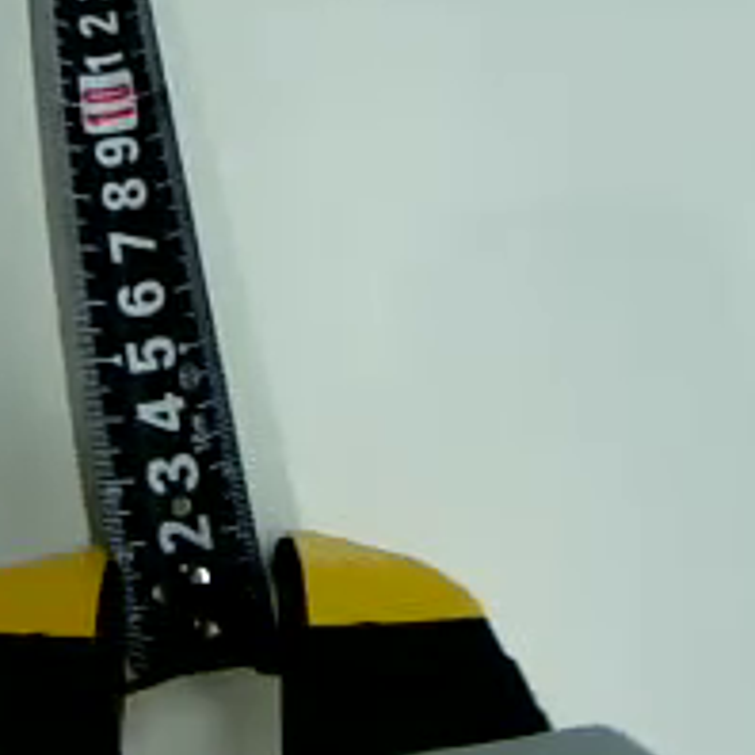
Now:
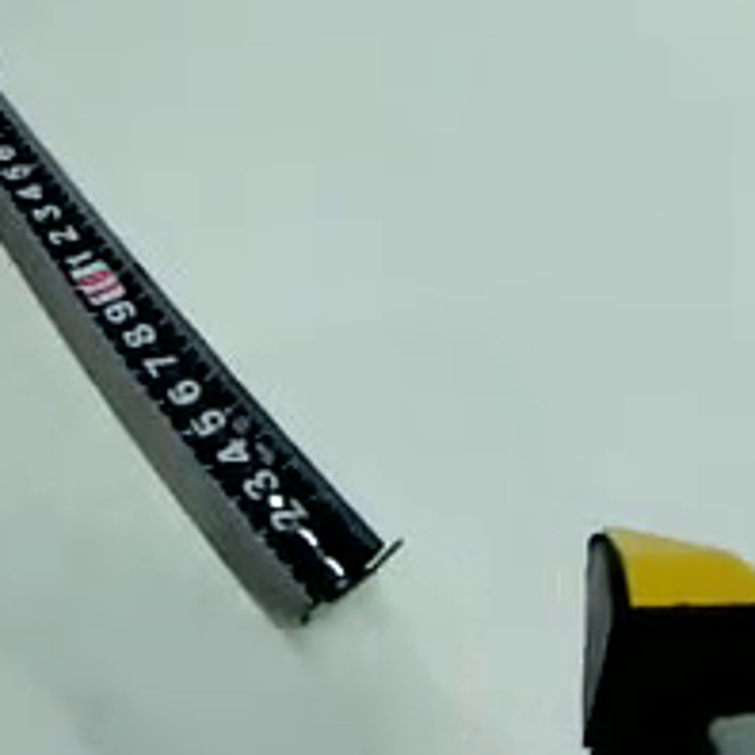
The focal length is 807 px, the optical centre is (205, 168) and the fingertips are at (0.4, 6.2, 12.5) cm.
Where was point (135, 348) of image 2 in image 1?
[108, 212]
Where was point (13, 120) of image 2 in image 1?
out of view
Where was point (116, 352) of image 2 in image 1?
[78, 211]
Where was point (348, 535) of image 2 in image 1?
[234, 559]
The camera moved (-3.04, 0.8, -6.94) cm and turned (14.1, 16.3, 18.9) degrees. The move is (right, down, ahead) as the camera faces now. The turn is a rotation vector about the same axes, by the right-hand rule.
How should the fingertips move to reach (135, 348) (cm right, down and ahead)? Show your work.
Match in image 1: (108, 212)
Lens distortion: small
With the camera's turn undone = (108, 212) rotated by (-14.1, -16.3, -18.9) degrees = (-90, 502)
Disparity in x = -90 - 135 = -225 px
Pixels from centre = -90 - 205 = -295 px
Depth = (focal length * move right - pixels from centre * move ahead) / disparity = (807 * (-3.04) - (-295) * (-6.94)) / (-225) = (-2453.28 - 2047.3) / (-225) = -4500.58 / (-225) = 20.0 cm
Right of the camera: about -1.8 cm
Down from the camera: about 4.6 cm
From the fingertips = (right, down, depth) - fingertips = (-1.8, 4.6, 20.0) - (0.4, 6.2, 12.5) = (-2.2, -1.6, 7.5) cm
Would the fingertips close on that exact spot? no
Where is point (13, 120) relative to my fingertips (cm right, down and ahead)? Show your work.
Match in image 1: out of view, so can't triangulate
Depth by eye: about 25.8 cm
Right of the camera: about -6.3 cm
Down from the camera: about -1.6 cm
From the fingertips = (right, down, depth) - fingertips = (-6.3, -1.6, 25.8) - (0.4, 6.2, 12.5) = (-6.7, -7.8, 13.3) cm
Would the fingertips close on that exact spot? no
